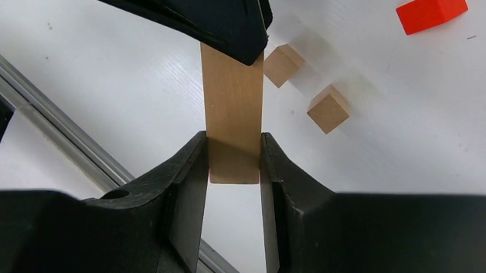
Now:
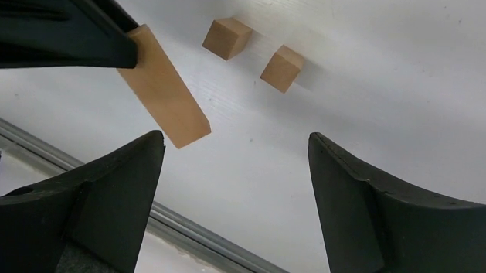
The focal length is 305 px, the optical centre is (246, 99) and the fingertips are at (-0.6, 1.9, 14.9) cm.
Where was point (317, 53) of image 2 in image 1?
[361, 101]
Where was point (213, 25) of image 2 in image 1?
[275, 52]
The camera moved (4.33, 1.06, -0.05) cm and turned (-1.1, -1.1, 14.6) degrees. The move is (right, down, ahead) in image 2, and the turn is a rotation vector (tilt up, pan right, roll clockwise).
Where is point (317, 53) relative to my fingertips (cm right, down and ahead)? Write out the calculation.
Match in image 1: (361, 101)
Lens distortion: small
Corrected for the turn = (361, 101) rotated by (1.1, 1.1, -14.6) degrees = (364, 65)
Shift in x = 364 - 317 = 47 px
Pixels from centre = 364 - 246 = 118 px
Depth = (focal length * move right - pixels from centre * move ahead) / shift = (305 * 4.33 - 118 * (-0.05)) / 47 = (1320.65 - (-5.9)) / 47 = 1326.55 / 47 = 28.2 cm
Right of the camera = (x - centre x) * depth / focal length = (317 - 246) * 28.2 / 305 = 6.6 cm
Down from the camera = (y - centre y) * depth / focal length = (53 - 99) * 28.2 / 305 = -4.3 cm
Offset = (right, down, depth) - fingertips = (6.6, -4.3, 28.2) - (-0.6, 1.9, 14.9) = (7.2, -6.2, 13.3) cm
Between the fingers? no
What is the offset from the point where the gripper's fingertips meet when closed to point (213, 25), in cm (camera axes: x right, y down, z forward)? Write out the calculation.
Match in image 1: (275, 52)
Lens distortion: small
Corrected for the turn = (275, 52) rotated by (1.1, 1.1, -14.6) degrees = (267, 39)
Shift in x = 267 - 213 = 54 px
Pixels from centre = 267 - 246 = 21 px
Depth = (focal length * move right - pixels from centre * move ahead) / shift = (305 * 4.33 - 21 * (-0.05)) / 54 = (1320.65 - (-1.05)) / 54 = 1321.7 / 54 = 24.5 cm
Right of the camera = (x - centre x) * depth / focal length = (213 - 246) * 24.5 / 305 = -2.7 cm
Down from the camera = (y - centre y) * depth / focal length = (25 - 99) * 24.5 / 305 = -5.9 cm
Offset = (right, down, depth) - fingertips = (-2.7, -5.9, 24.5) - (-0.6, 1.9, 14.9) = (-2.1, -7.8, 9.6) cm
Between the fingers? no
